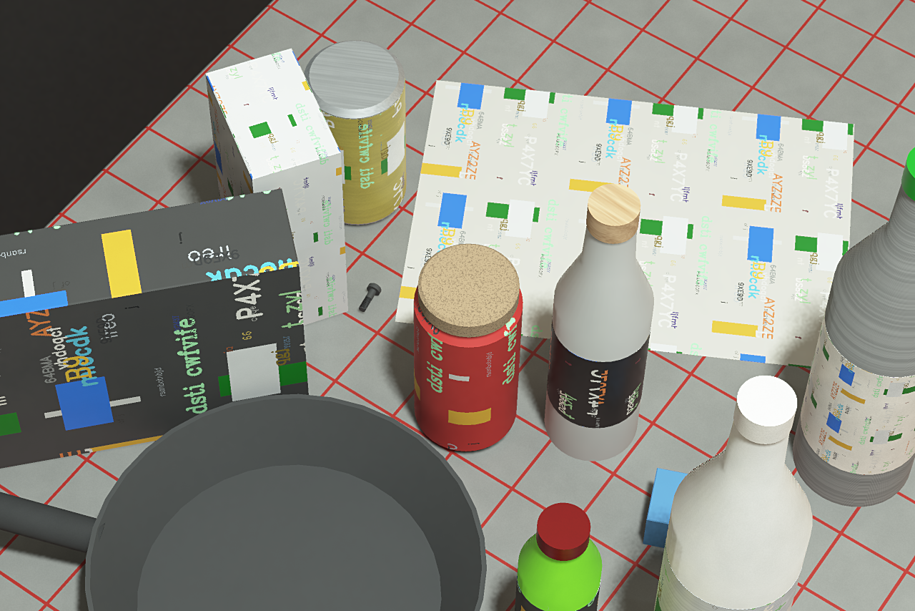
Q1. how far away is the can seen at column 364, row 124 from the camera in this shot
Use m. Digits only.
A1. 1.53

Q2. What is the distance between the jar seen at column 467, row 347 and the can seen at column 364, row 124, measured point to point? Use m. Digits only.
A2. 0.19

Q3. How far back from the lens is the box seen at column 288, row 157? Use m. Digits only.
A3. 1.44

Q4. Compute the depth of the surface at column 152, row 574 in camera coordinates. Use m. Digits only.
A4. 1.47

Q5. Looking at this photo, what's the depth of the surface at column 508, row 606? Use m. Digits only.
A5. 1.46

